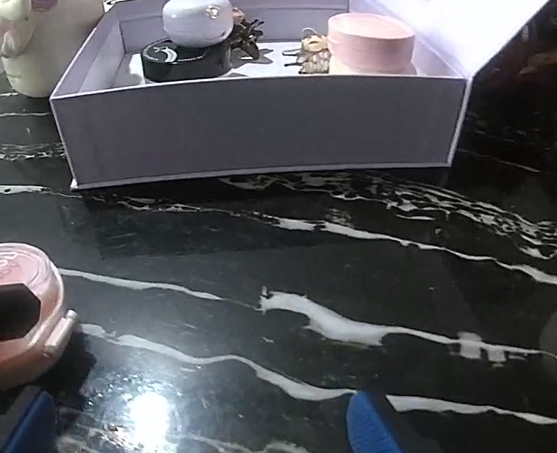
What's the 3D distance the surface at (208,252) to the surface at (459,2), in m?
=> Straight line: 0.226 meters.
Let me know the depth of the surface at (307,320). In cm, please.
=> It's 17.6 centimeters away.
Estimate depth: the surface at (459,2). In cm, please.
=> I'd estimate 25.0 centimeters.
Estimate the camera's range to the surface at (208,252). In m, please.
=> The depth is 0.203 meters.
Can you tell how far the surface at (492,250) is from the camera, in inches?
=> I'd say 8.3 inches.
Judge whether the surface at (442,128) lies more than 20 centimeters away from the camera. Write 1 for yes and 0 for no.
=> 1
